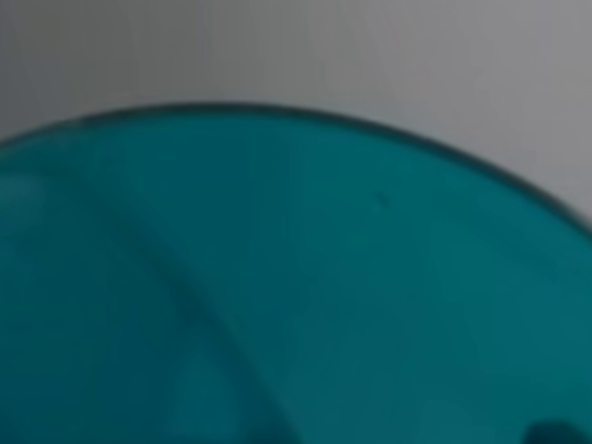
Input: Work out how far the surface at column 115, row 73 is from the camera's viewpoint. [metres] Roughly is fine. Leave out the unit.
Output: 0.40
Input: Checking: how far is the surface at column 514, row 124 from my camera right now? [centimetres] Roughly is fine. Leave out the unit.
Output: 36
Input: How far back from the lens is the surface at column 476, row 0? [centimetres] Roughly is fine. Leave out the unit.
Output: 37
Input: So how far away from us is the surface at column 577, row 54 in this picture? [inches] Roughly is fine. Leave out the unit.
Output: 14
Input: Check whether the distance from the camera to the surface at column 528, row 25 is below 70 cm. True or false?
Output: True
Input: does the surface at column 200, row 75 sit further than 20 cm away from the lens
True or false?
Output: True
